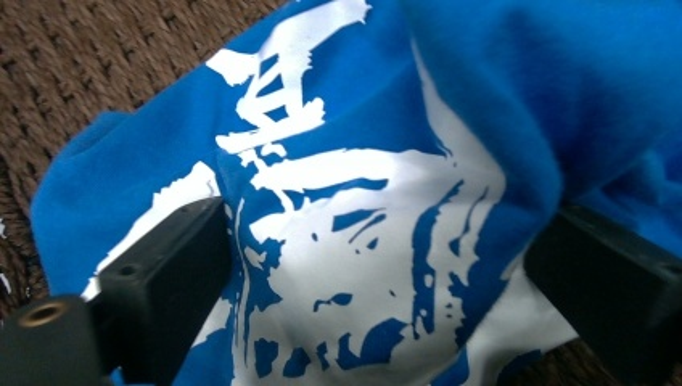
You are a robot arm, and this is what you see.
The distance between the lens and pixel <36, 69> is 5.7in.
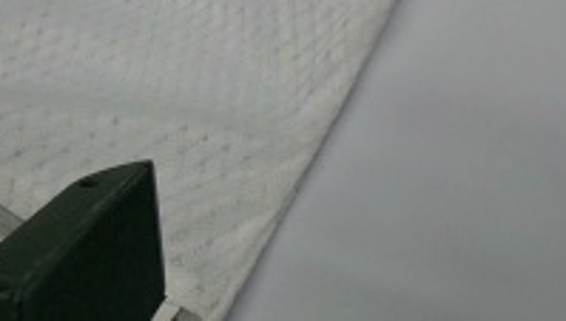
The distance between the lens and pixel <120, 279> is 3.4in.
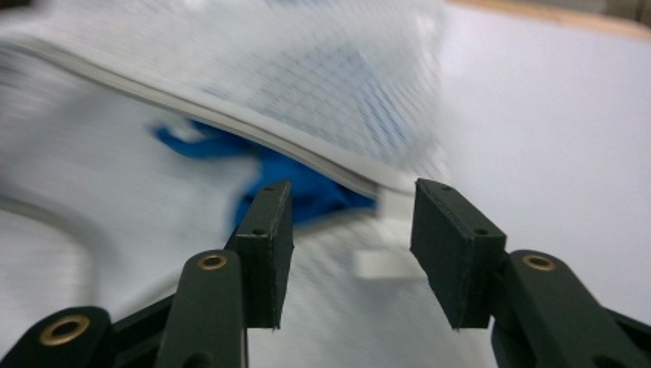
The distance between the lens and pixel <171, 187> is 6.8in.
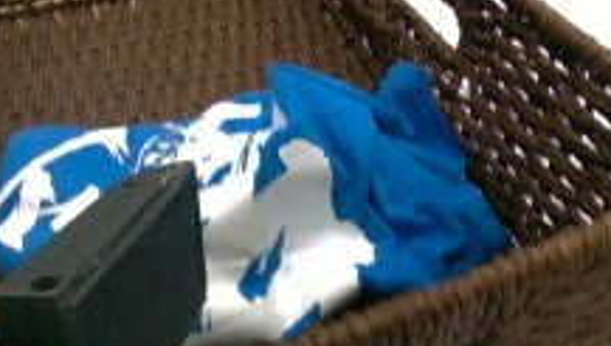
The distance between the lens and pixel <240, 268> is 9.3in.
